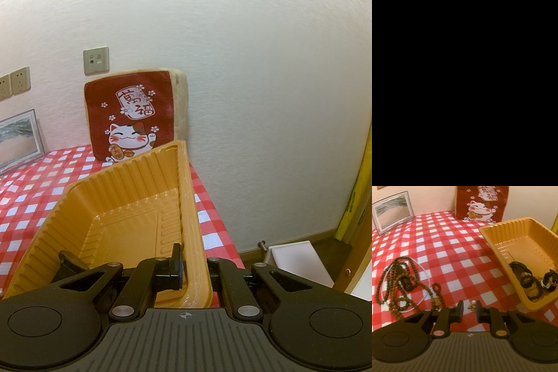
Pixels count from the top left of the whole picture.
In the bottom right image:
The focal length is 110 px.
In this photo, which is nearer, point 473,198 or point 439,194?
point 473,198

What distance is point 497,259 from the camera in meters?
0.295

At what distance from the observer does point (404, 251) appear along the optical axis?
0.294m

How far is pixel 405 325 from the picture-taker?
0.207ft

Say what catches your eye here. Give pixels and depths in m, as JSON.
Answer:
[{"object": "orange plastic tray", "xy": [523, 233], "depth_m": 0.317}, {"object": "pearl", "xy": [472, 305], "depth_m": 0.200}, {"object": "black cylinder", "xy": [408, 284], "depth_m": 0.195}, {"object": "red lucky-cat cushion", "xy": [482, 201], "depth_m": 0.393}]

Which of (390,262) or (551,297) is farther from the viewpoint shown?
(390,262)

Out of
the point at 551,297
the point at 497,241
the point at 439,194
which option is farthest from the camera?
the point at 439,194

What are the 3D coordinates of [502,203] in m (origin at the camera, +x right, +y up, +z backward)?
(0.170, 0.354, -0.385)

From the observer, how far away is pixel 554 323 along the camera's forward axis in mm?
165

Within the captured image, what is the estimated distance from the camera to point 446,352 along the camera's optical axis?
4.4 cm

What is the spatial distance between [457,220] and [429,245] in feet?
0.775

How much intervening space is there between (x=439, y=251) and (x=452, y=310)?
9.35 inches

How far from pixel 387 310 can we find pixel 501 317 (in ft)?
0.716

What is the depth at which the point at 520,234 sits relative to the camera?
320 millimetres

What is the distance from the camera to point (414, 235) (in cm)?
35.7

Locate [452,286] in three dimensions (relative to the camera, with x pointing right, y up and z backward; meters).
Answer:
(-0.027, -0.016, -0.230)

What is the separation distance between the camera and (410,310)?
18.3 centimetres

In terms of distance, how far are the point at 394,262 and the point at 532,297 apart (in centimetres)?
35.1
